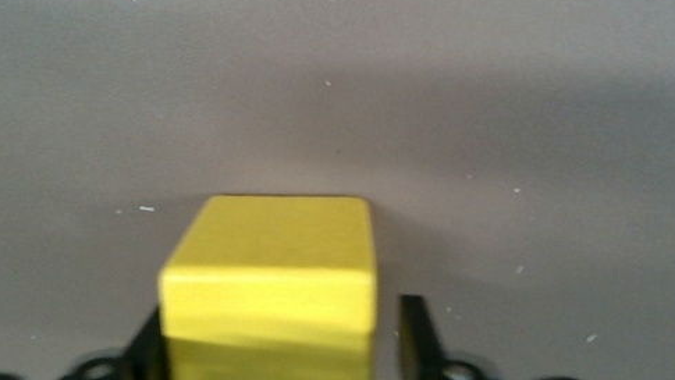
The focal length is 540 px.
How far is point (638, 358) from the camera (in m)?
0.178
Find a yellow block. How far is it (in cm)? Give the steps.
Position in the image: (272, 308)
Edge pixels: (160, 322), (376, 322)
Span in the image = 376 - 160 = 216 px
Physical span: about 4.9 cm
Depth = focal length * physical span / span in the image = 540 * 4.9 / 216 = 12.2 cm
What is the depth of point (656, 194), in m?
0.165
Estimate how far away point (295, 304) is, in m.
0.121
